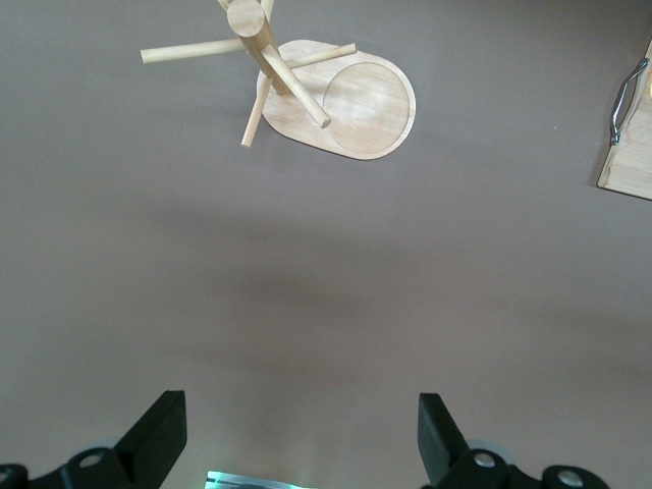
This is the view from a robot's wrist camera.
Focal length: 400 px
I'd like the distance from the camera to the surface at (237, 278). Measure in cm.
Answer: Maybe 60 cm.
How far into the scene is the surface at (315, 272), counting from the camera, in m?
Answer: Close to 0.60 m.
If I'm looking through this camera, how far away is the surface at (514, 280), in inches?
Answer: Roughly 24 in from the viewpoint.
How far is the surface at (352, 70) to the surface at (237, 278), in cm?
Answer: 34 cm or so.
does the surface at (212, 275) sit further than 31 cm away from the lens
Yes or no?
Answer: Yes
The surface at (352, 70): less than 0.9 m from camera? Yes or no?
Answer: Yes
